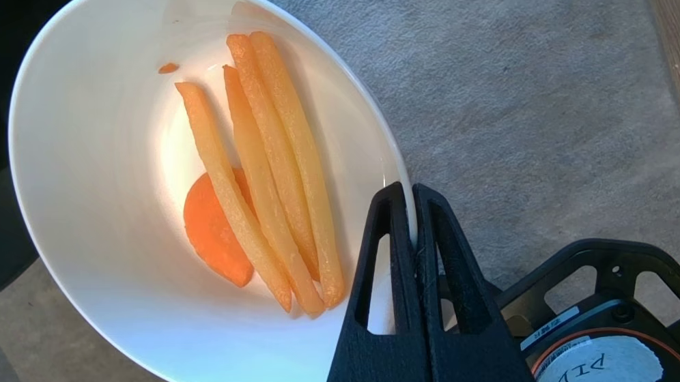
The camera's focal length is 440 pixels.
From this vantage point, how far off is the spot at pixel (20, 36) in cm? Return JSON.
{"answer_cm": 39.1}
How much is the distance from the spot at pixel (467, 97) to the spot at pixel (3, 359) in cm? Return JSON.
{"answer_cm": 120.6}
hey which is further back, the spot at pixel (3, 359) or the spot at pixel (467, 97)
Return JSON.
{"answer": "spot at pixel (3, 359)"}
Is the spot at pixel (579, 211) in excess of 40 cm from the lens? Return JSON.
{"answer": true}
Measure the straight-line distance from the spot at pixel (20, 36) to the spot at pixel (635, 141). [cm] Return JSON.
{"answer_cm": 78.8}
